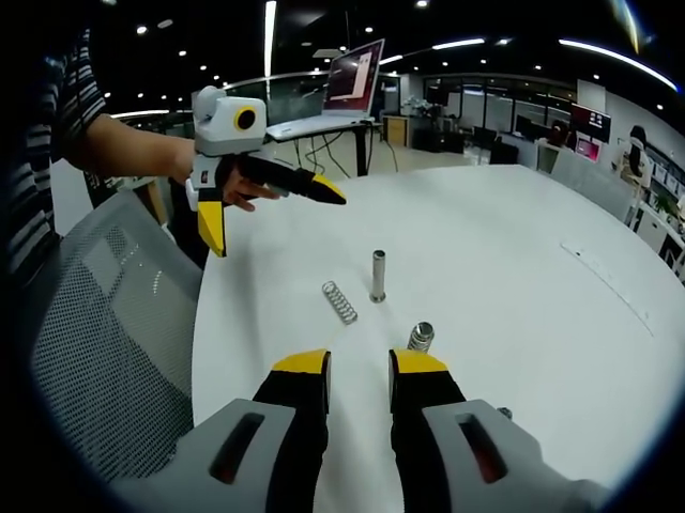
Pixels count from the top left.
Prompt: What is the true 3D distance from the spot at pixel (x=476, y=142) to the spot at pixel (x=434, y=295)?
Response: ~5.271 m.

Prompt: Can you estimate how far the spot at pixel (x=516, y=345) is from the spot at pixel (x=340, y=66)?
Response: ~0.869 m.

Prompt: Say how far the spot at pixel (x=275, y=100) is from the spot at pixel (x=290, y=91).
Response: ~0.414 m.

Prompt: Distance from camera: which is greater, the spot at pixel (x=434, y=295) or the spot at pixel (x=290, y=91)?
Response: The spot at pixel (x=290, y=91).

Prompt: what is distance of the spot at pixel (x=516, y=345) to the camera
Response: ~0.164 m.

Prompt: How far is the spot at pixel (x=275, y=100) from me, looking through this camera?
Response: ~4.138 m.

